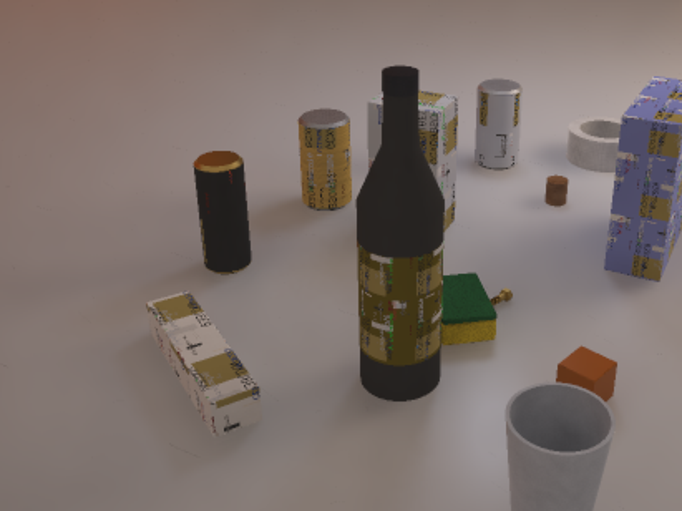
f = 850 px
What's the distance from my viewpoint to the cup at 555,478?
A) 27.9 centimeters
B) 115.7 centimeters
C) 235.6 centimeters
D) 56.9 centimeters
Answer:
D) 56.9 centimeters
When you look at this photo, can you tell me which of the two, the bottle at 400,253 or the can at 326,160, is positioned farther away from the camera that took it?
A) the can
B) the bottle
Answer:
A) the can
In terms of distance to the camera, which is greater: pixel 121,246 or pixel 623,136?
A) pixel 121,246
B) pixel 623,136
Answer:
A) pixel 121,246
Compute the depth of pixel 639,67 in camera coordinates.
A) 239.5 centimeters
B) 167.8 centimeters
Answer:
B) 167.8 centimeters
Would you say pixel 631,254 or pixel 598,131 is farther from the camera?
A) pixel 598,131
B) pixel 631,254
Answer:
A) pixel 598,131
